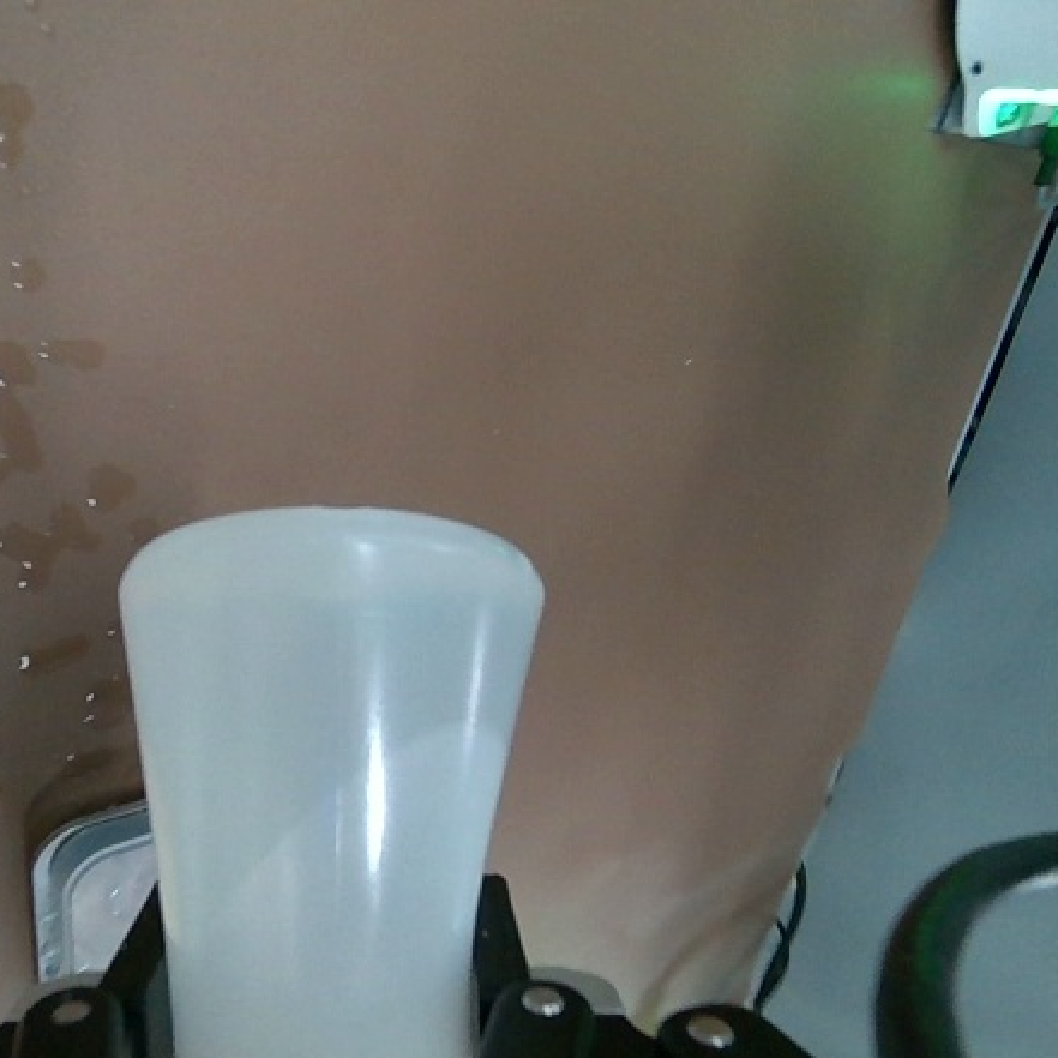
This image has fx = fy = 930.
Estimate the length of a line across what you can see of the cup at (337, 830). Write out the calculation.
Actual span ≈ 4.7 cm
Opposite edges: (154, 830), (490, 830)
Span in pixels = 490 - 154 = 336 px
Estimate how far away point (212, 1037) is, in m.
0.126
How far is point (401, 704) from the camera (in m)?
0.119
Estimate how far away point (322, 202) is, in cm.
35.2
